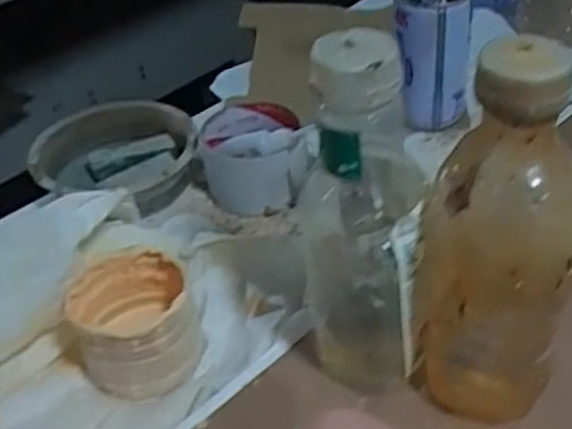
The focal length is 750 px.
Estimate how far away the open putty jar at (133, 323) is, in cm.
45.8
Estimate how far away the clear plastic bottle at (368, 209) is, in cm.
39.8
